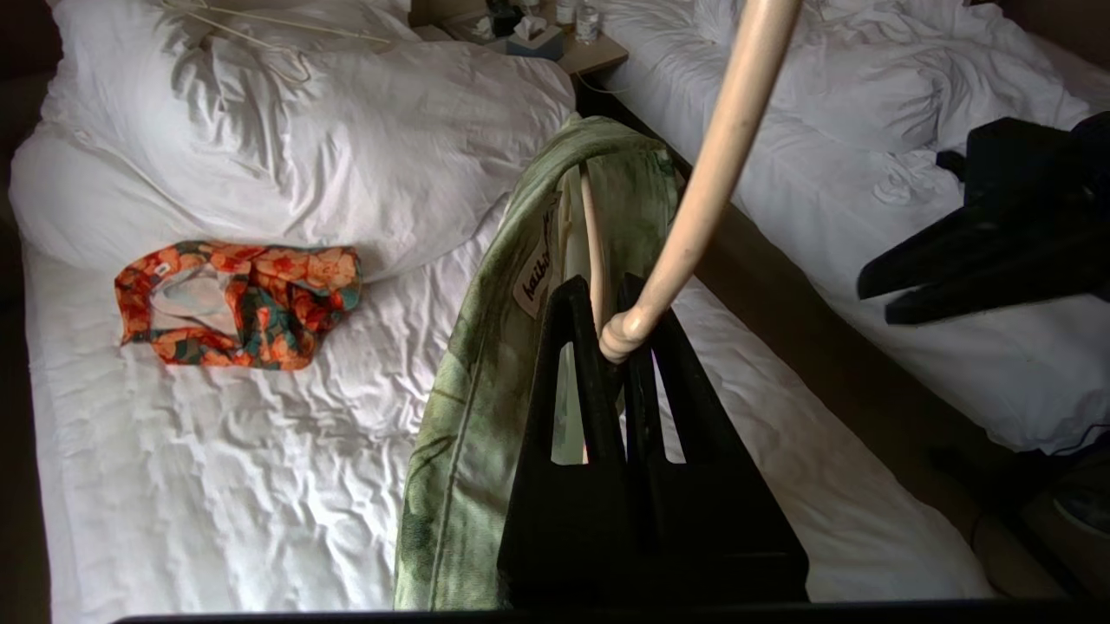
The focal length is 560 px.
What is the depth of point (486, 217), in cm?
123.8
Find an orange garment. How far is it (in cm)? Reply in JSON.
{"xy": [238, 304], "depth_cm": 96.3}
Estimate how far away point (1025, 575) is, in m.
1.368
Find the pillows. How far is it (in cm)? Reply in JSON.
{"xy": [287, 130], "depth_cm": 97.9}
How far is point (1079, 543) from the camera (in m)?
1.398
